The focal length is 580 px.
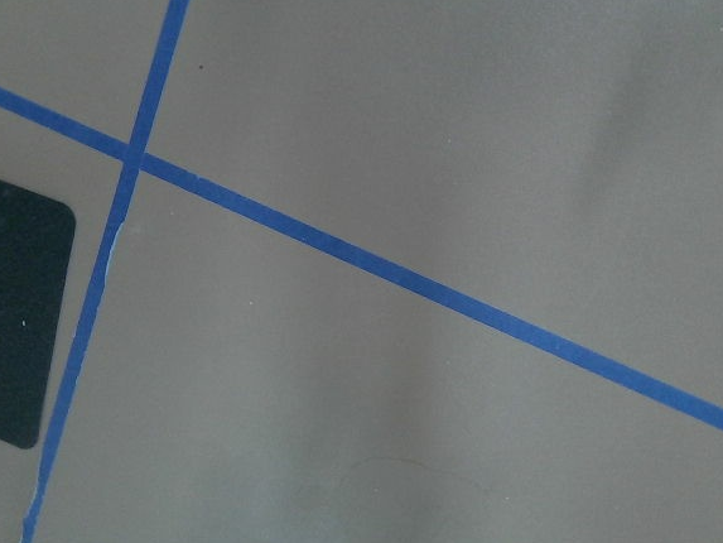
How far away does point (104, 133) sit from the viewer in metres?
0.311

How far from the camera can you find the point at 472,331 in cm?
30.1

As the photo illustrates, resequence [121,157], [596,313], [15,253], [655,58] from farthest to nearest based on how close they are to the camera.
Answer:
1. [15,253]
2. [121,157]
3. [596,313]
4. [655,58]

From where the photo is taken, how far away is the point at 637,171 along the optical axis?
27.0 centimetres

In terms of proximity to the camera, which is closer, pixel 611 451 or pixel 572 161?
pixel 572 161

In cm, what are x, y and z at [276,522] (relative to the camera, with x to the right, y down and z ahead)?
(-5.1, 15.1, 34.8)

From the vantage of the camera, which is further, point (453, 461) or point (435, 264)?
point (453, 461)

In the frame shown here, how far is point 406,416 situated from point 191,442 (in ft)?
0.433

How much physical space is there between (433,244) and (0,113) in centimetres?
24.9

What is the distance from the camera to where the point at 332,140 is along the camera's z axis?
0.954ft

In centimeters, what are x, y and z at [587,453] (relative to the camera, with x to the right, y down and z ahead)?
(11.8, 9.5, 30.5)

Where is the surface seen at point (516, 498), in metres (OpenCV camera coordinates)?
(0.084, 0.123, 0.318)

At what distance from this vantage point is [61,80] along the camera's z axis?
1.012ft

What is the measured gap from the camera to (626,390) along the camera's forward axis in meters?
0.294

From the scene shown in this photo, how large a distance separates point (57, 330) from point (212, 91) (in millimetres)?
172

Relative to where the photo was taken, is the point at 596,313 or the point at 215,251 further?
the point at 215,251

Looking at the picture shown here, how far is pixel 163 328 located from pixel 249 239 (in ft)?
0.251

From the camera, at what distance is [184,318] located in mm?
328

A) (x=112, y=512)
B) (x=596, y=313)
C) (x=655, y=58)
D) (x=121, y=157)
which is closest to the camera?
(x=655, y=58)

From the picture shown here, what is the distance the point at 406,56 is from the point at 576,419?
7.91 inches

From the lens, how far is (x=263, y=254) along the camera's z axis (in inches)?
12.23

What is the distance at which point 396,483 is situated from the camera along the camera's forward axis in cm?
32.8

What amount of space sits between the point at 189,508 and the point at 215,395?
0.263ft
